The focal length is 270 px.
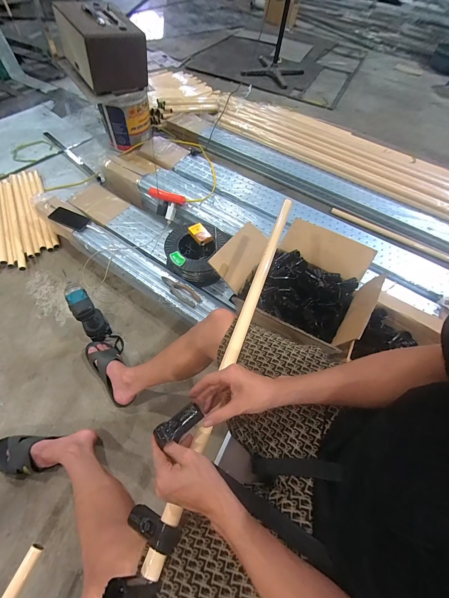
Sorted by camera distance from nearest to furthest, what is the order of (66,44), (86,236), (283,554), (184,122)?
(283,554), (86,236), (66,44), (184,122)

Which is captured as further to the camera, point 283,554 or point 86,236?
point 86,236

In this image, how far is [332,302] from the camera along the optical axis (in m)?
0.856

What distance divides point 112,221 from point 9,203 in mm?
519

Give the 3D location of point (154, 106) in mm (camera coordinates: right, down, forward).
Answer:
(-424, -1158, 1598)

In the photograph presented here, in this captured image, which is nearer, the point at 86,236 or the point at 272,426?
the point at 272,426

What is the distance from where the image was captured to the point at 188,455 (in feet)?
1.307

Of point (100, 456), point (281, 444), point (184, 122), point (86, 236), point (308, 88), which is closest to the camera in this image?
point (281, 444)

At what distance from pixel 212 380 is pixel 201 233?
69.4cm

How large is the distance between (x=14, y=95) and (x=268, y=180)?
1808 mm

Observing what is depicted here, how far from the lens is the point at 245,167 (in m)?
1.544

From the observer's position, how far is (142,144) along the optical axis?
1.502m

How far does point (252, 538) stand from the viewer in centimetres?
33.6

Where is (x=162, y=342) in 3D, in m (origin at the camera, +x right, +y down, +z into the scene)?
(-0.235, 0.161, 1.005)

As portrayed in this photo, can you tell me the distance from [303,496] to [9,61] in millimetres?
2857

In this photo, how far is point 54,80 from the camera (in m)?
1.973

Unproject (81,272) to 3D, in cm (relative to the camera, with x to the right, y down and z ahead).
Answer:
(-59.6, -11.0, 110.3)

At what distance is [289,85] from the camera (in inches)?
83.25

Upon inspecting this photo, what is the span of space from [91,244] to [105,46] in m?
0.811

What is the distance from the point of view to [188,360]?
0.671 m

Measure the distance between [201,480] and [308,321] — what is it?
56.8 cm

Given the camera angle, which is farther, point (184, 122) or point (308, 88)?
point (308, 88)

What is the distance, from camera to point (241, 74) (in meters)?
2.105
